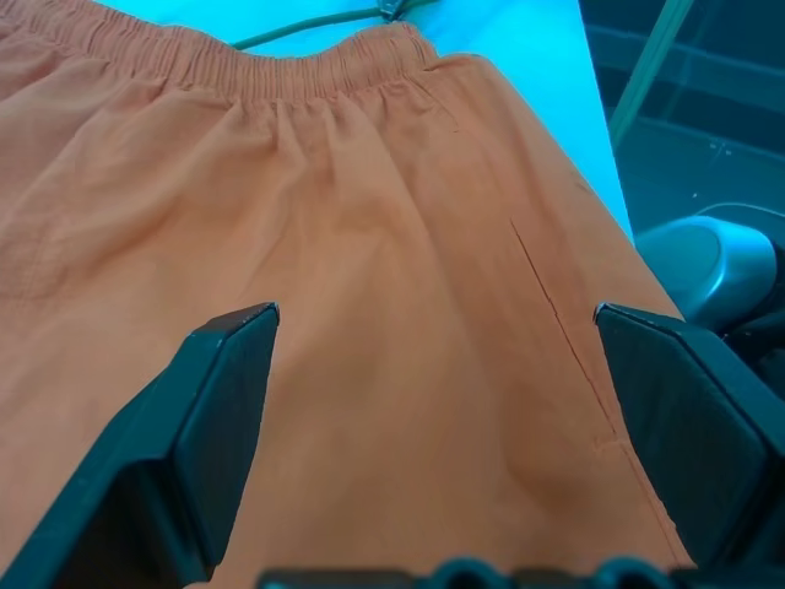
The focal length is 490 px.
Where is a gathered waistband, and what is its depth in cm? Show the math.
Position in the image: (380, 54)
Opposite edges: (51, 42), (419, 69)
Apparent size = sqrt((419 - 51)^2 + (69 - 42)^2) = 369 px
Actual size: about 19.0 cm
Distance = focal length * actual size / apparent size = 490 * 19.0 / 369 = 25.2 cm
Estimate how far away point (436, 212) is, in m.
0.19
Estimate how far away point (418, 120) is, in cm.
21.7
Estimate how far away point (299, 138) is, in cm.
21.9
